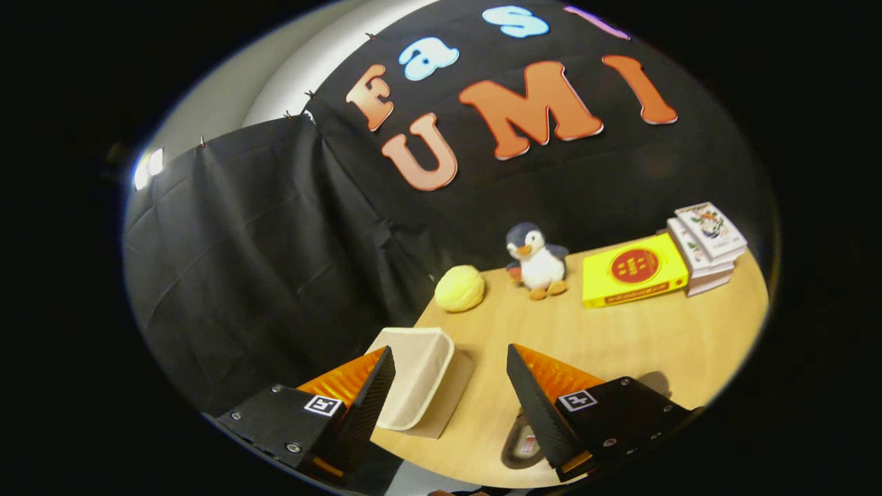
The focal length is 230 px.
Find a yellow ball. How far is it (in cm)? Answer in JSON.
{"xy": [459, 288], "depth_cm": 68.4}
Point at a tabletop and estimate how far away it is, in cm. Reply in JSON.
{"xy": [620, 337], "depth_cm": 34.5}
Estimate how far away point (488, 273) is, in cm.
84.8
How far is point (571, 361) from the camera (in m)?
0.376
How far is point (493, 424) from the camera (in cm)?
32.7
